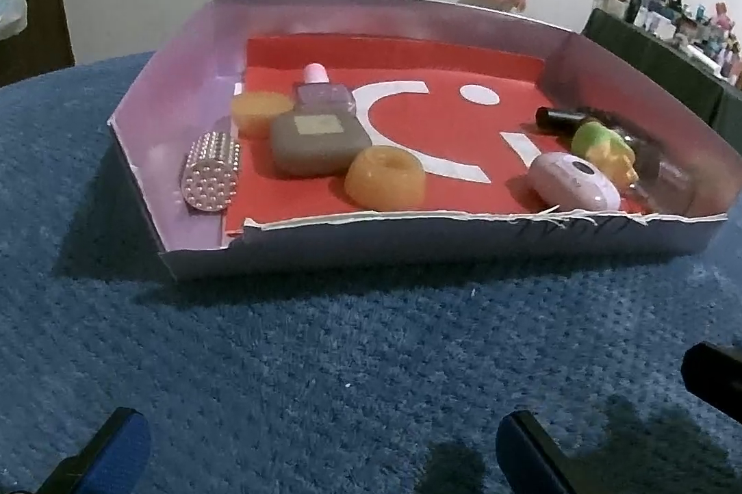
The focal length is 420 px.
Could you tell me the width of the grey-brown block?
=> My estimate is 4.8 centimetres.
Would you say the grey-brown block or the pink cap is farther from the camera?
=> My answer is the pink cap.
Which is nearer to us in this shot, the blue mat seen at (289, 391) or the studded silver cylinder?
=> The closer one is the blue mat.
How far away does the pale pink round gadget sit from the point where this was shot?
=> 17.6 centimetres or so.
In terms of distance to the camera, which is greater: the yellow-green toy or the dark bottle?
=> It would be the dark bottle.
